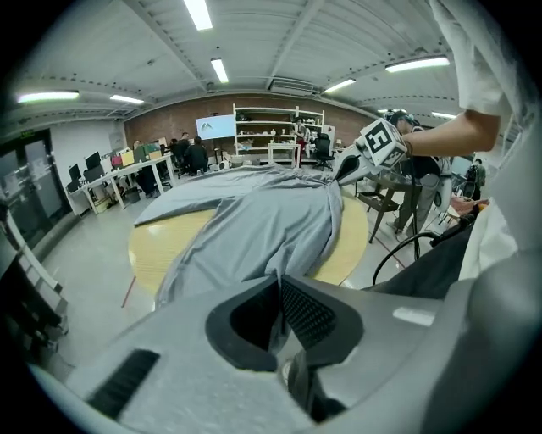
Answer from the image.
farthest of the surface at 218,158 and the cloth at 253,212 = surface at 218,158
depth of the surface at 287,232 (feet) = 0.7
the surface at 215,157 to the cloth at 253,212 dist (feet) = 15.6
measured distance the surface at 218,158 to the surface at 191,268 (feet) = 15.9
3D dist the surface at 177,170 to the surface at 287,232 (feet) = 16.6
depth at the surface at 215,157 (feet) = 13.2
